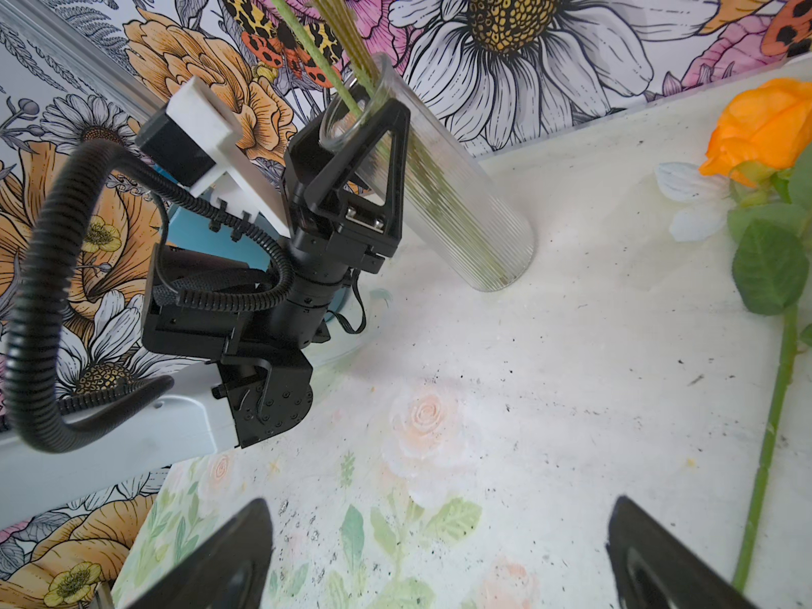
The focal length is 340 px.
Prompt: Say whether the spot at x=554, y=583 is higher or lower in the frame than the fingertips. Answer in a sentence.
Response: In the frame, the spot at x=554, y=583 appears lower than the fingertips.

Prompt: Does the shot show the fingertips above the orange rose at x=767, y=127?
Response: No.

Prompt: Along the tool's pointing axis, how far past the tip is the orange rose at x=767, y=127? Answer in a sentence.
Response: To be level with the orange rose at x=767, y=127, the gripper must still advance 7.6 in.

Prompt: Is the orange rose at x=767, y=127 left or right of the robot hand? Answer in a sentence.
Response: From the hand's current position, the orange rose at x=767, y=127 is to the right.

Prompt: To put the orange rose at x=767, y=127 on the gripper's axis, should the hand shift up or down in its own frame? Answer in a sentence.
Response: For pointing at the orange rose at x=767, y=127, the required vertical shift in the gripper frame is up.

